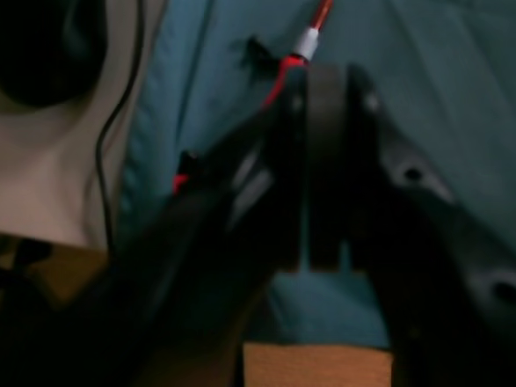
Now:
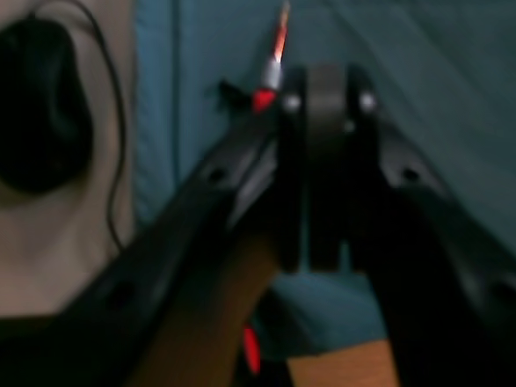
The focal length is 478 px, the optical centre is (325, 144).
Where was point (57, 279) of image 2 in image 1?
[27, 200]
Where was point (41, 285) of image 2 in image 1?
[8, 202]
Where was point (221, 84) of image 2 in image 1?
[251, 42]
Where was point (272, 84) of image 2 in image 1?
[305, 54]
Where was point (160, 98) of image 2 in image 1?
[184, 38]
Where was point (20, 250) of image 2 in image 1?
out of view
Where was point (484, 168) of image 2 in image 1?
[506, 194]
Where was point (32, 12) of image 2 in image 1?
out of view
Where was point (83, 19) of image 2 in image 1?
out of view
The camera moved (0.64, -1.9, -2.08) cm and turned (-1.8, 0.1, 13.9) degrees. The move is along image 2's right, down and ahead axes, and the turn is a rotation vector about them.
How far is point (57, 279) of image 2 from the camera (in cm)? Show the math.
Same point in image 1: (27, 200)
Lens distortion: small
With the camera's turn undone = (27, 200) rotated by (1.8, -0.1, -13.9) degrees = (48, 255)
Shift in y = 255 - 279 = -24 px
Pixels from centre = 255 - 144 = 111 px
Depth = (focal length × move down - pixels from centre × move ahead) / shift = (478 × (-1.9) - 111 × (-2.08)) / (-24) = (-908.2 - (-230.88)) / (-24) = -677.32 / (-24) = 28.2 cm
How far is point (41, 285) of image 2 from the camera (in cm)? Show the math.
Same point in image 1: (8, 202)
Lens distortion: small
With the camera's turn undone = (8, 202) rotated by (1.8, -0.1, -13.9) degrees = (30, 261)
Shift in y = 261 - 285 = -24 px
Pixels from centre = 261 - 144 = 117 px
Depth = (focal length × move down - pixels from centre × move ahead) / shift = (478 × (-1.9) - 117 × (-2.08)) / (-24) = (-908.2 - (-243.36)) / (-24) = -664.84 / (-24) = 27.7 cm
